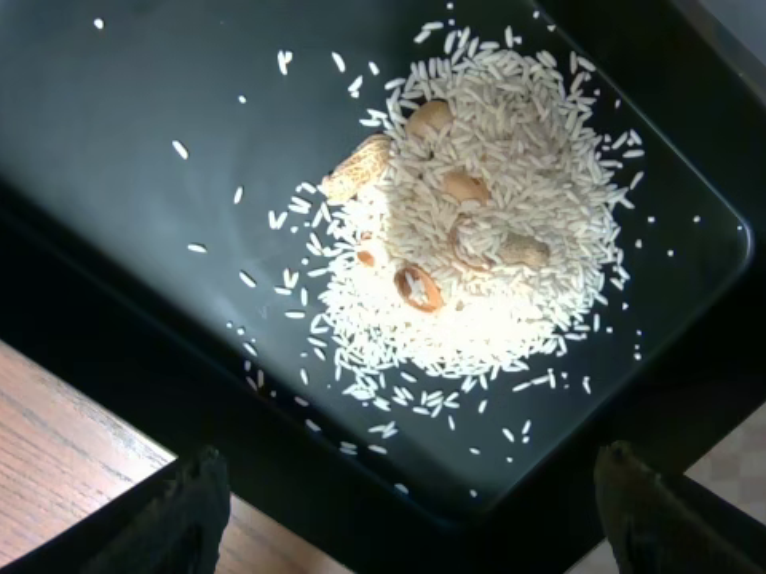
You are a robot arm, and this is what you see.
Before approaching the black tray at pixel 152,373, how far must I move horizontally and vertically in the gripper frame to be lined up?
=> It's 8.6 centimeters left and 3.1 centimeters down.
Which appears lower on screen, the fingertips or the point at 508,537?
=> In the shot, the point at 508,537 appears lower than the fingertips.
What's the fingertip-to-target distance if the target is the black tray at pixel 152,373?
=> 11.7 centimeters away.
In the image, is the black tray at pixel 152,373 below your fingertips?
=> No.
